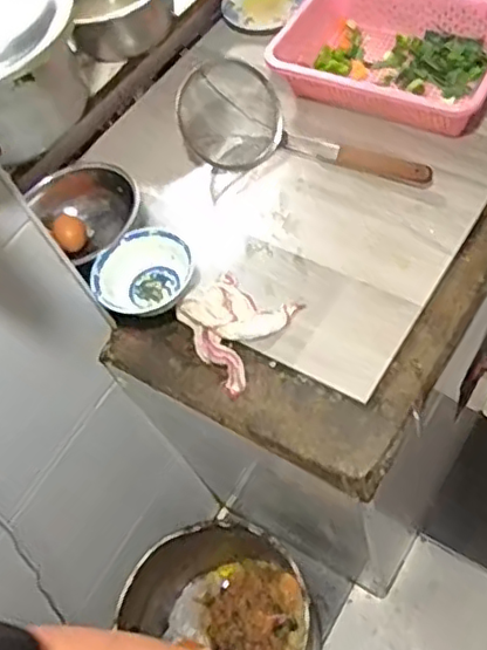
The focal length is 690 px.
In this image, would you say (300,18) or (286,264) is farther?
(300,18)

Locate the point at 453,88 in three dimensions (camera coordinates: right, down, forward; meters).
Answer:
(0.318, -0.357, 0.984)

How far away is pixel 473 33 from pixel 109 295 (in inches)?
26.46

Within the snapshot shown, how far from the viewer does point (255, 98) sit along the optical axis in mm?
1013

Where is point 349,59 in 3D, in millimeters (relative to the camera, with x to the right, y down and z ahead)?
(176, -433, 1091)

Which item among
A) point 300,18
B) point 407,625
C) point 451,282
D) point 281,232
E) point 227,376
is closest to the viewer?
point 451,282

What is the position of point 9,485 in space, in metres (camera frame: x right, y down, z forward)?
(-0.266, 0.188, 0.881)

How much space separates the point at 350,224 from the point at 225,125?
0.26m

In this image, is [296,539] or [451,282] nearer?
[451,282]

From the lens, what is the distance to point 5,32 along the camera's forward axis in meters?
0.88

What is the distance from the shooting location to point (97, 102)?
1.06 m

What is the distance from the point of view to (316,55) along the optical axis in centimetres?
109.4

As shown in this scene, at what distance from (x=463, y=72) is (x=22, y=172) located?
65.0 cm

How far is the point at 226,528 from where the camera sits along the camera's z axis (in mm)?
1116

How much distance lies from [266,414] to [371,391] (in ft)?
0.43

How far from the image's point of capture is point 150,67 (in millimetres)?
1130

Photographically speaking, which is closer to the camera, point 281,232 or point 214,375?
point 214,375

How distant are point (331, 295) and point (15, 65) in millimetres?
469

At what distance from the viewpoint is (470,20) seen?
3.299 feet

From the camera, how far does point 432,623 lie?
1248 millimetres

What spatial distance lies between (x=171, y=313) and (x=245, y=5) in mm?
625

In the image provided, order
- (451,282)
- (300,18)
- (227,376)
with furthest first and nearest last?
(300,18)
(227,376)
(451,282)

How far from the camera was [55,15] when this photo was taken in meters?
0.89
